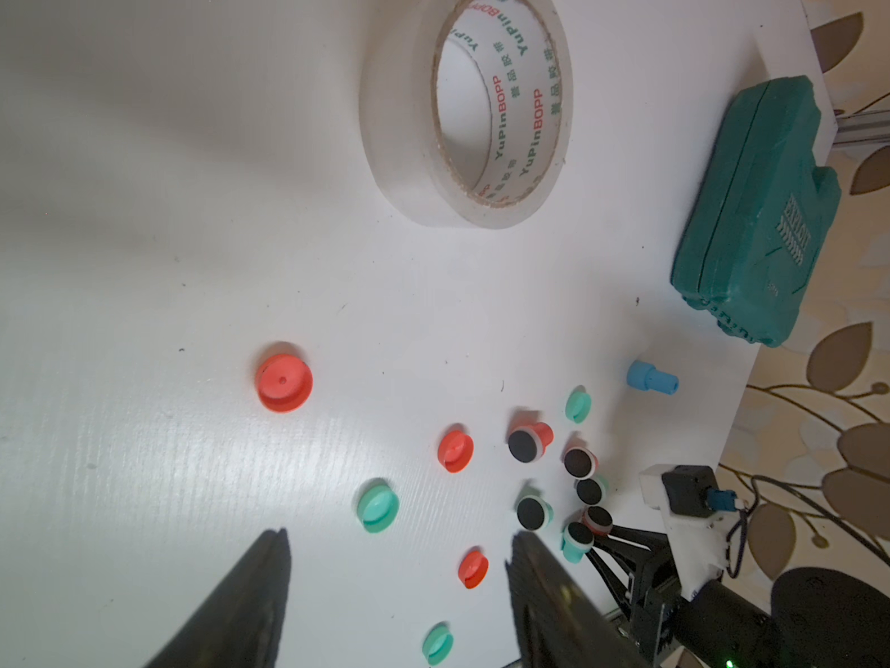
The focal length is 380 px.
In a frame centered on the tape roll with image x pointing right, is the x coordinate of the red round cap located at <283, 378> negative or positive?
Negative.
Rotate this picture by 180°. Which side is the tape roll on relative to the red round cap located at <283, 378>, left or right?
Left.
To tow the green case located at <763, 214> closer to the centre of the photo, which side of it should the rope be tied to, right or left?
Left.
